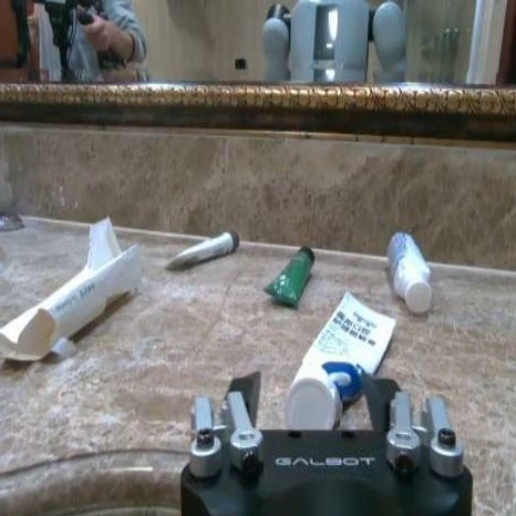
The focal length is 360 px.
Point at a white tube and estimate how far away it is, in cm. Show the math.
Location: (110, 274)
Edges: (21, 359), (120, 250)
Span in the image = √((120 − 21)² + (359 − 250)²) = 147 px
Actual span ≈ 14.0 cm
Depth = focal length × actual span ÷ span in the image = 360 × 14.0 ÷ 147 = 34.3 cm
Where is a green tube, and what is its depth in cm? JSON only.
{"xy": [287, 287], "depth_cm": 37.4}
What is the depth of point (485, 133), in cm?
46.1
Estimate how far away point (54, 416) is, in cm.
22.1
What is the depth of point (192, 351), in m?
0.292
